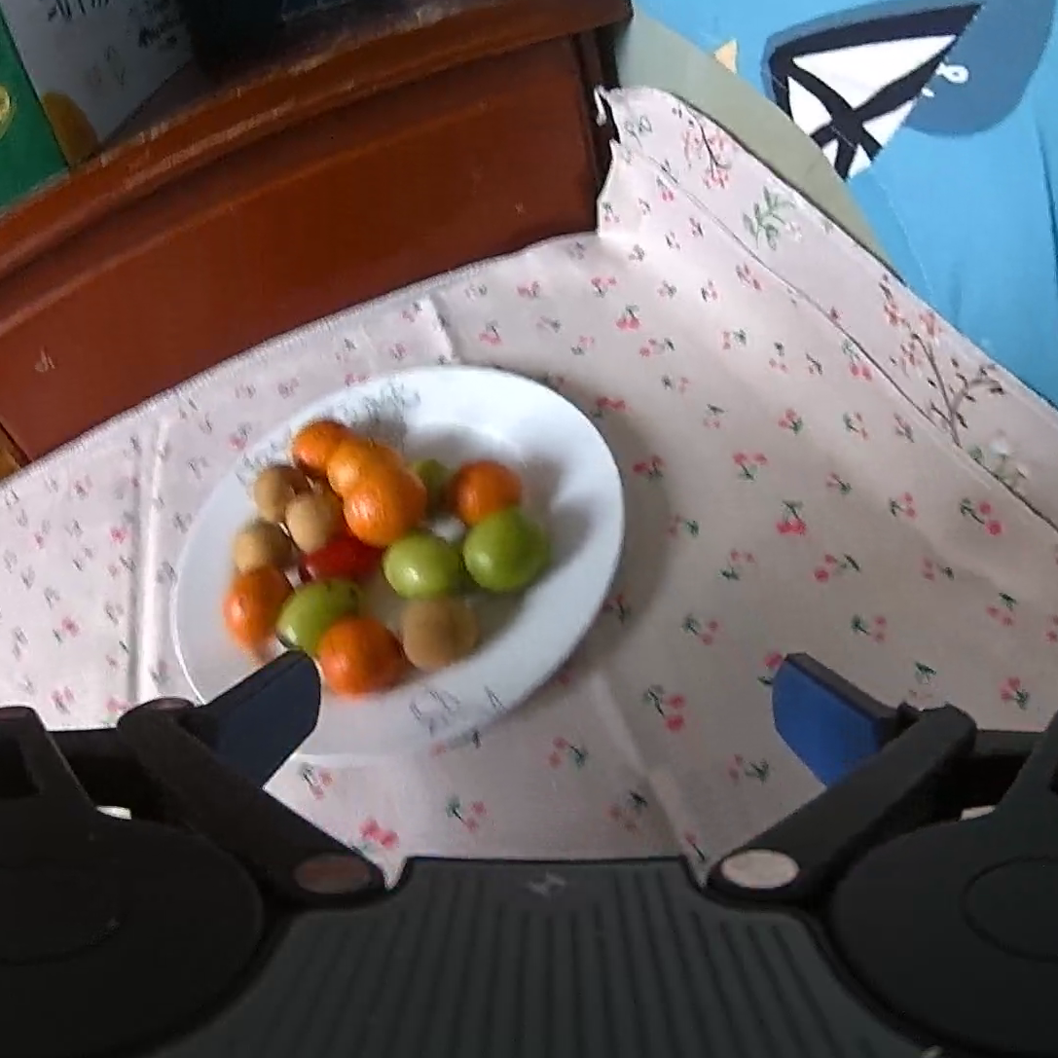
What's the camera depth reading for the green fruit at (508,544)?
0.262 meters

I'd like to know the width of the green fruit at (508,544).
0.031 meters

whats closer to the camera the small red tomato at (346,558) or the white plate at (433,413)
The small red tomato

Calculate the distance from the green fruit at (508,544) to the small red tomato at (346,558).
0.072 meters

